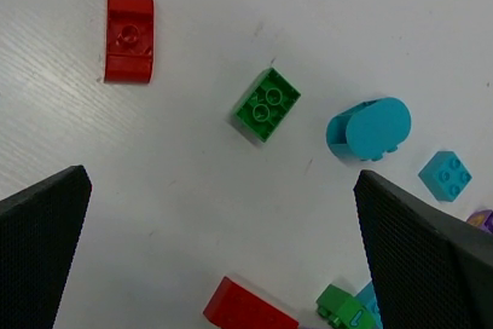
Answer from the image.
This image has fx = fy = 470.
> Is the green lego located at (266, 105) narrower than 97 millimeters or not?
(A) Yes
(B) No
A
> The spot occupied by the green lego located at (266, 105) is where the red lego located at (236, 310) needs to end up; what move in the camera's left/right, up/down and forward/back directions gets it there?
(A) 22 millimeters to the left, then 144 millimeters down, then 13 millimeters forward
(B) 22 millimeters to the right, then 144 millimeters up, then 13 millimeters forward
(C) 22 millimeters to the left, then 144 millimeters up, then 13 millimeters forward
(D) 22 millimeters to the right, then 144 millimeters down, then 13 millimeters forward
B
